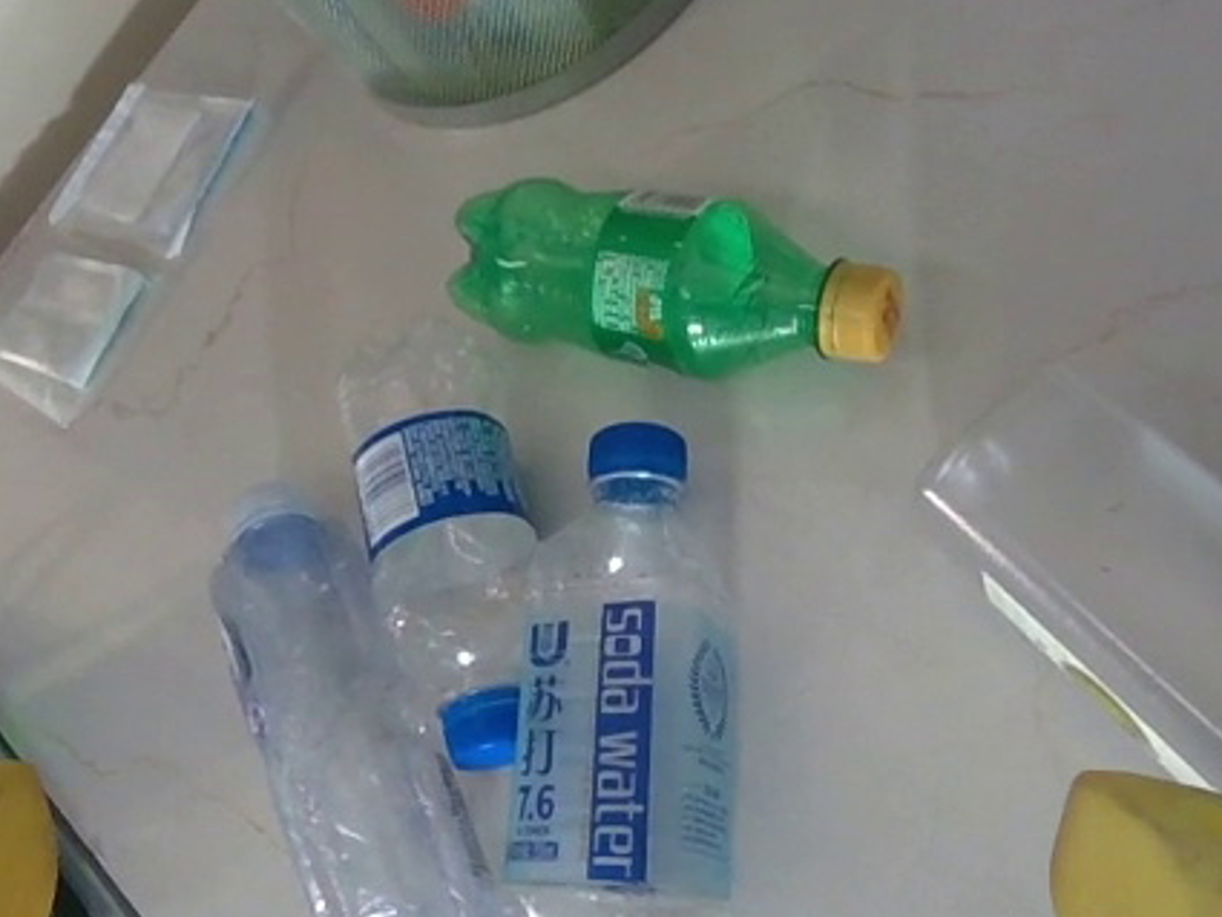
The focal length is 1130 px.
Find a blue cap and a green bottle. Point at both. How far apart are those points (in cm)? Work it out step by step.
Blue cap: pixel (475, 720), depth: about 34.5 cm
Green bottle: pixel (680, 283), depth: about 36.1 cm
Gap across the image: about 15.0 cm
Depth gap = 36.1 - 34.5 = 1.6 cm
Total distance = sqrt(gap across the image^2 + depth gap^2) = sqrt(15.0^2 + 1.6^2) = 15.1 cm
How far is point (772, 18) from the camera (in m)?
0.469
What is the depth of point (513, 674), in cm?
35.4
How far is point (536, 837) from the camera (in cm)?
30.4
